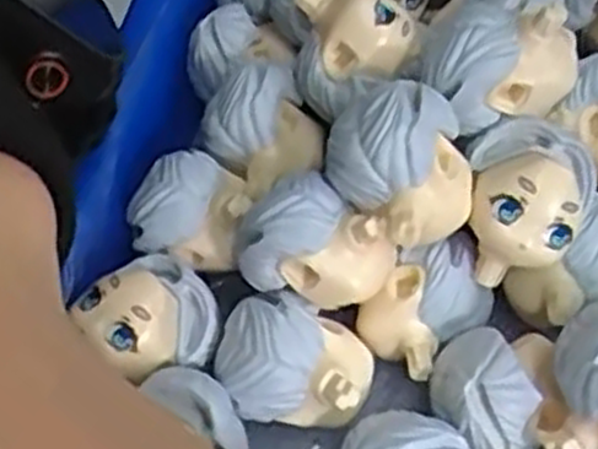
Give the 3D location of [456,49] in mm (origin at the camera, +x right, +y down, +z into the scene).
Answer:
(28, -31, 174)

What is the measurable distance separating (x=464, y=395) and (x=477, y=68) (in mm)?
57

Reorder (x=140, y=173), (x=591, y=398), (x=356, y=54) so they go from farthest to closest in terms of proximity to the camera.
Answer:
(x=140, y=173)
(x=356, y=54)
(x=591, y=398)

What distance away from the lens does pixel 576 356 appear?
160 millimetres

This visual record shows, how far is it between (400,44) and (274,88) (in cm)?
2.6

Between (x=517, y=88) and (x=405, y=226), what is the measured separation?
0.109 feet

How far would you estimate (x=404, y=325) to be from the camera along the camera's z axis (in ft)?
0.595

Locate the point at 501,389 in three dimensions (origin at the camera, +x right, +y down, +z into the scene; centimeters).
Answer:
(3.4, 2.8, 16.8)

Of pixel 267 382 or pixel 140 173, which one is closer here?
pixel 267 382

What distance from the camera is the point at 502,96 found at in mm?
176

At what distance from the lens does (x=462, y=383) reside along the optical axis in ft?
0.562

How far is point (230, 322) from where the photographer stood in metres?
0.183

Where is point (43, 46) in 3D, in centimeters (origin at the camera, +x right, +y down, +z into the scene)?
(-4.1, -2.8, 15.5)

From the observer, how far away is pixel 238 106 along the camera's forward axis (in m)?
0.192

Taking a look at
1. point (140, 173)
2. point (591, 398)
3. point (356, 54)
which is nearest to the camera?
point (591, 398)

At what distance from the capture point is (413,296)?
18.2 centimetres

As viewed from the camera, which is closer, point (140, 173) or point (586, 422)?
point (586, 422)

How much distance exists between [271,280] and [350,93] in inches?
1.48

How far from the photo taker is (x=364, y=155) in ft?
0.545

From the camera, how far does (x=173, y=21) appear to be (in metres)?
0.222
